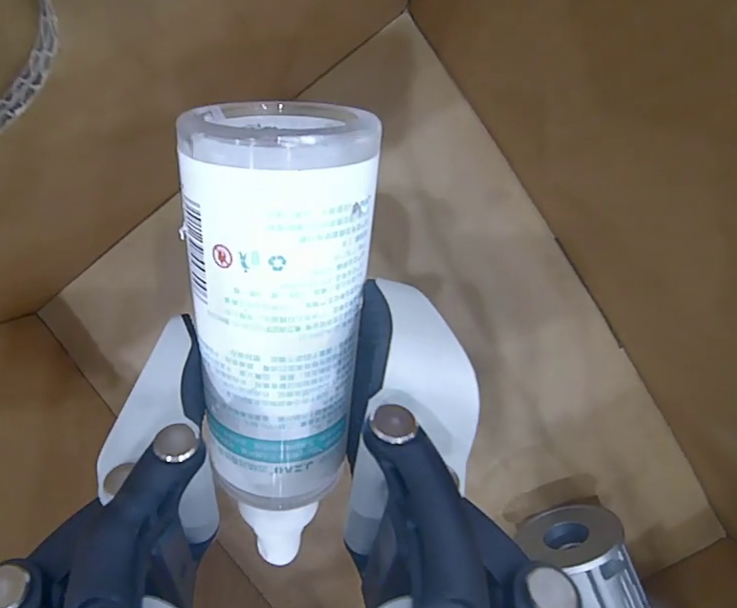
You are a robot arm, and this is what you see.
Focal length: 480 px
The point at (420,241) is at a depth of 8.7 inches.
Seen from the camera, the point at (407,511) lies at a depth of 3.1 inches.
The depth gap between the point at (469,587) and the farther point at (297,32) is 3.2 inches.
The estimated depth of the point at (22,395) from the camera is 7.2 inches.
